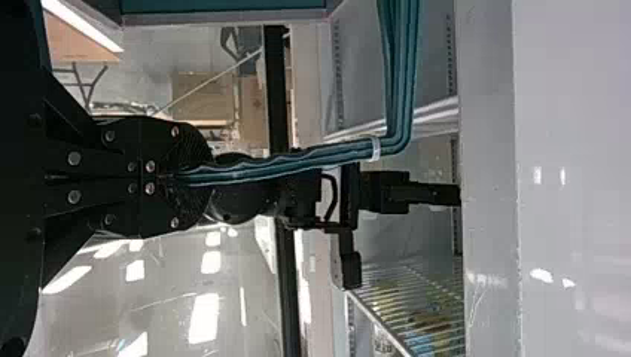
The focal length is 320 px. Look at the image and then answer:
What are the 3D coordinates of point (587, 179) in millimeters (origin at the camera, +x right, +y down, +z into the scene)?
(156, 1, 184)

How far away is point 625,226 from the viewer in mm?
191

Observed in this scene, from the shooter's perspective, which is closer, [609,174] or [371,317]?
[609,174]

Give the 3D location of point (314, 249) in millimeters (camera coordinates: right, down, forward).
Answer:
(-2, 134, 599)

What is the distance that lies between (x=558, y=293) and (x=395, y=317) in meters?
0.307

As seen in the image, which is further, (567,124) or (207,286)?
(207,286)

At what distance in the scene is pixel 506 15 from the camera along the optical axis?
173mm

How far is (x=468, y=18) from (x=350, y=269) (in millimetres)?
299

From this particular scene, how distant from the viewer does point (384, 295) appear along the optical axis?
1.730 feet

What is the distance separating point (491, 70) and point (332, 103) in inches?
16.46

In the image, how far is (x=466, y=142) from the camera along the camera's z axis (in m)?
0.196

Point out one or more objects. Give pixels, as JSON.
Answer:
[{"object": "teal handle", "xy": [402, 73]}]

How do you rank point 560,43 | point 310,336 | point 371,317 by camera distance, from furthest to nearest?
1. point 310,336
2. point 371,317
3. point 560,43

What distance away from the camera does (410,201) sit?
0.400 meters

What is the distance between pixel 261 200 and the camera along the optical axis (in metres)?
0.378

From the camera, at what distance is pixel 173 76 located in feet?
2.075

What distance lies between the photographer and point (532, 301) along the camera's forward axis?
179mm

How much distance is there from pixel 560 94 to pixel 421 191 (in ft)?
0.750
